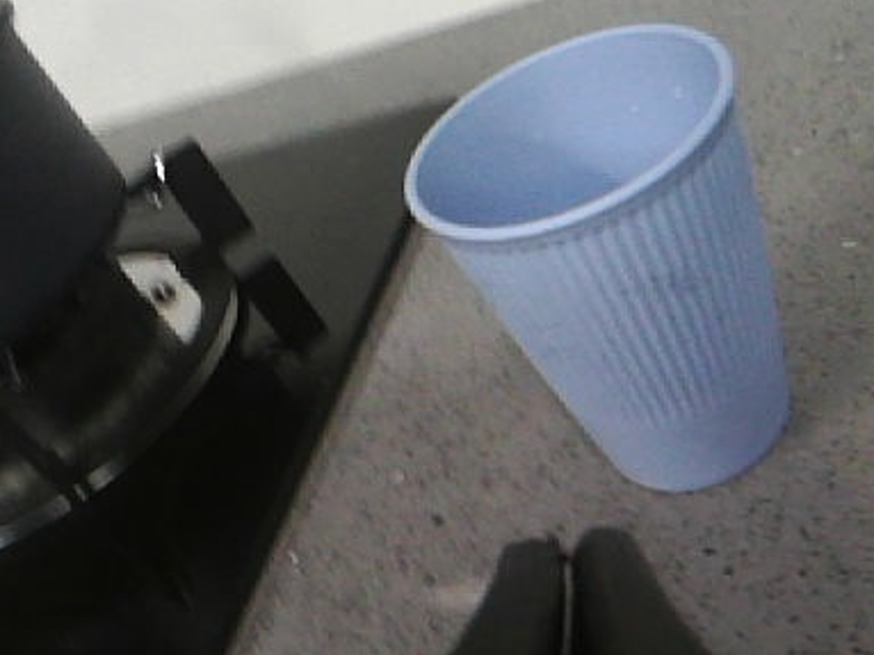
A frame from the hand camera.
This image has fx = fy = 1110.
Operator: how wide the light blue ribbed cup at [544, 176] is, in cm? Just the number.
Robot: 6.8
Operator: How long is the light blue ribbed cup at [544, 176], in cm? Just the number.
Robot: 11.8
